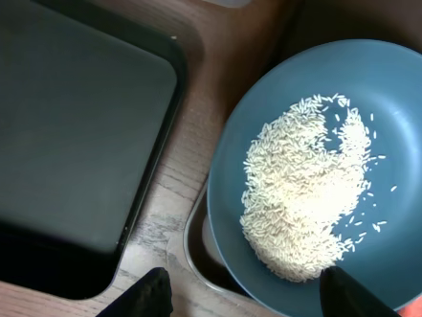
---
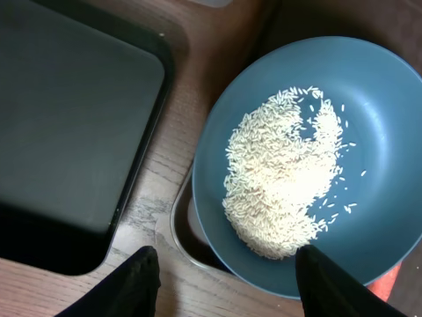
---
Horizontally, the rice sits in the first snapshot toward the right.
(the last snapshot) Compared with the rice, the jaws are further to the left in the image.
